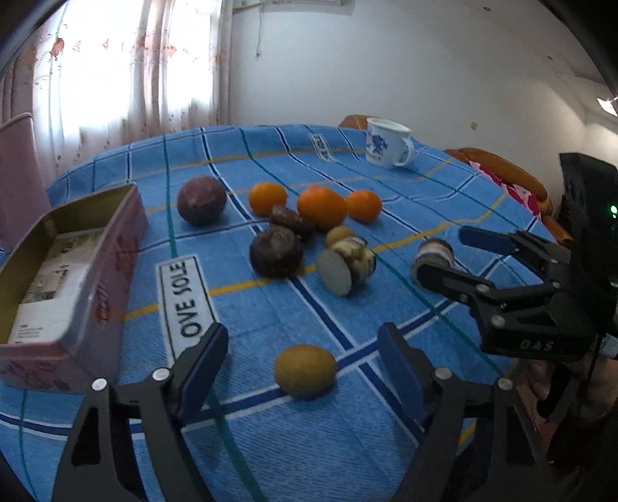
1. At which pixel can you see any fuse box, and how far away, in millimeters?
I can't find the fuse box in this picture.
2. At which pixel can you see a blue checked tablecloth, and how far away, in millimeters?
(386, 444), 81 mm
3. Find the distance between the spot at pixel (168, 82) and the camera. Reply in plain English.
1045 mm from the camera.
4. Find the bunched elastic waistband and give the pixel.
This photo doesn't show any bunched elastic waistband.
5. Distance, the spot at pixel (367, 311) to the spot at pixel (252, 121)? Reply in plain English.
2652 mm
